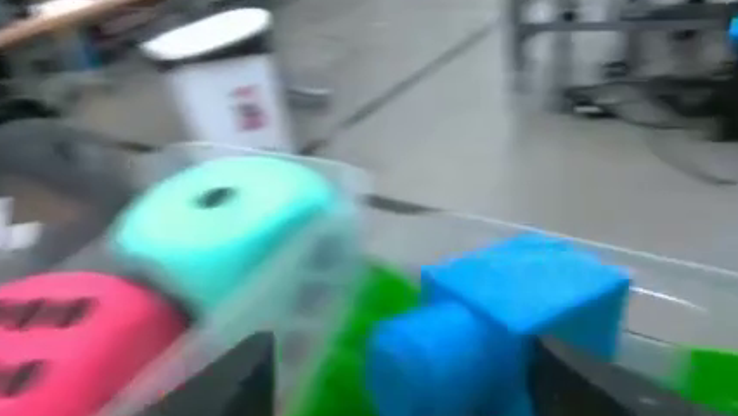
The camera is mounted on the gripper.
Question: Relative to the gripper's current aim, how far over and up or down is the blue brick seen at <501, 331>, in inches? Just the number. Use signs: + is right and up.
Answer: 0.8, 0.1

